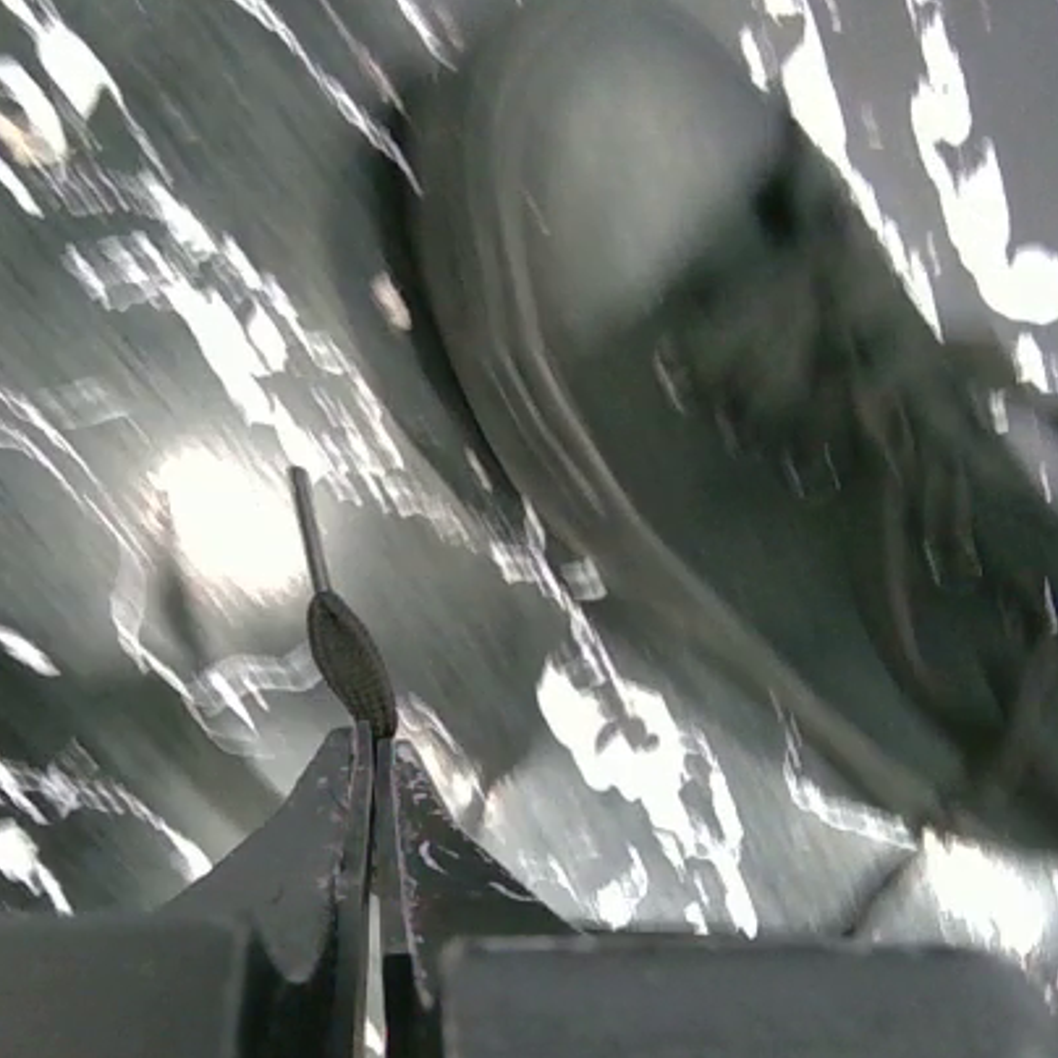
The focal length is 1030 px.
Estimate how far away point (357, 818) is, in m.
0.11
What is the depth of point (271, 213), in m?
0.20
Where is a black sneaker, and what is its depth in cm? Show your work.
Pixel: (708, 381)
Edge pixels: (682, 638), (967, 346)
Apparent span = sqrt((967 - 682)^2 + (638 - 346)^2) = 408 px
Real span: about 8.3 cm
Depth = focal length * real span / apparent span = 1030 * 8.3 / 408 = 21.0 cm
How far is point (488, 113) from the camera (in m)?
0.18
